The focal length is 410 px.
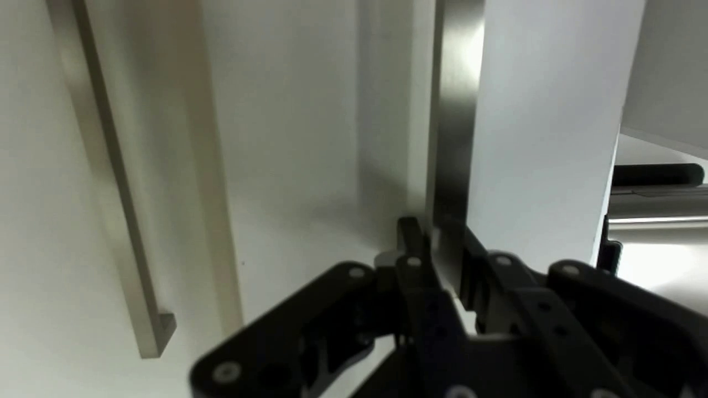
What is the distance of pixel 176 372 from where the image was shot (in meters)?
0.312

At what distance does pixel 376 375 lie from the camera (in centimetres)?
8.6

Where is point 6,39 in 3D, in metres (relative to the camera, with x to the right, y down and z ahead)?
(-0.188, -0.087, 0.219)

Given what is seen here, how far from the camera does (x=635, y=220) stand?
76.3 centimetres

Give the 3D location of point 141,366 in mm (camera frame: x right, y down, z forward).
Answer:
(-162, 125, 307)

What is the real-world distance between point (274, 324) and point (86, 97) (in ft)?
0.593

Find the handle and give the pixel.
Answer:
[456, 82]

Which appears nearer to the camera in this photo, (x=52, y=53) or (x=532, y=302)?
(x=532, y=302)

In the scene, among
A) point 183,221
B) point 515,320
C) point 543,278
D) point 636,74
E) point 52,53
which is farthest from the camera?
point 636,74

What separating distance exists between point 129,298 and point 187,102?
0.124 m

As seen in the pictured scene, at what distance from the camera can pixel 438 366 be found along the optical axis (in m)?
0.076

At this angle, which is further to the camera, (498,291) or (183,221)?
(183,221)

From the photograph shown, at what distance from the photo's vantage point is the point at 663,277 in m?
0.817

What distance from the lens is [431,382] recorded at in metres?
0.072

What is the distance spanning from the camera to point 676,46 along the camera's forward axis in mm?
725

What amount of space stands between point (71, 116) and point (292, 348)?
0.225 m

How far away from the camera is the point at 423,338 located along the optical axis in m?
0.087

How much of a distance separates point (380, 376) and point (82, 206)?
25.0cm
